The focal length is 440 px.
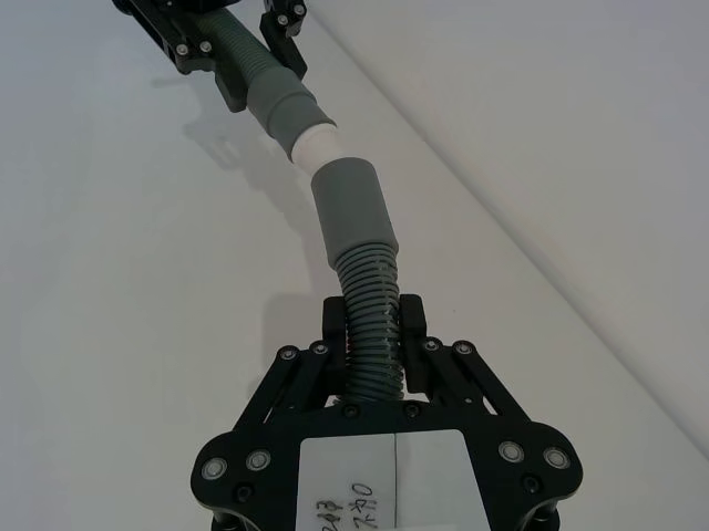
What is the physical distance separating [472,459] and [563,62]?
32.9 centimetres

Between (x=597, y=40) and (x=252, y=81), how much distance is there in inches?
10.05

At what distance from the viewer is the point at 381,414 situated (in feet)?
0.359

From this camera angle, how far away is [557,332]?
0.340 meters

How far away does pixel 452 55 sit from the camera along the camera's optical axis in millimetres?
403

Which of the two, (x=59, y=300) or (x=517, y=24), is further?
(x=517, y=24)

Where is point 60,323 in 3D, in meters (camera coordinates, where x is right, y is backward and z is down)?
(-0.170, -0.248, 0.034)

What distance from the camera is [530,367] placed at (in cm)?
31.4

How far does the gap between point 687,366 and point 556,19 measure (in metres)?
0.279

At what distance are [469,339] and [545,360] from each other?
60 mm

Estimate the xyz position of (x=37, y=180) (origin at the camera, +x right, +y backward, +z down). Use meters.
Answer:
(-0.222, -0.300, -0.059)

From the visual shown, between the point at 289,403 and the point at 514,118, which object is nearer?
the point at 289,403

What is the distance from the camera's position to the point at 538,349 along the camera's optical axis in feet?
1.071

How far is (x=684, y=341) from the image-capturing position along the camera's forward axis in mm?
323

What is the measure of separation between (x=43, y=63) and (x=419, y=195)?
33.9cm

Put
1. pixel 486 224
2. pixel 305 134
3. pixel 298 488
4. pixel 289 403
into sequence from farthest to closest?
pixel 486 224 → pixel 305 134 → pixel 289 403 → pixel 298 488

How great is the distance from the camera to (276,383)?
135 millimetres

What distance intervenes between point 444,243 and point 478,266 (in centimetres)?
3.3

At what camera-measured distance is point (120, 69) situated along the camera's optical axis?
383 millimetres

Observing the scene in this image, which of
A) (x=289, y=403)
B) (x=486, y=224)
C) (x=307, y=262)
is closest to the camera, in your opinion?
(x=289, y=403)

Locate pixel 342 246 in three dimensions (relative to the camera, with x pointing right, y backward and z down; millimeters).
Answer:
(-5, -165, -7)

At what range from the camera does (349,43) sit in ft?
1.649

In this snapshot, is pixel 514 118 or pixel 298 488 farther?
pixel 514 118
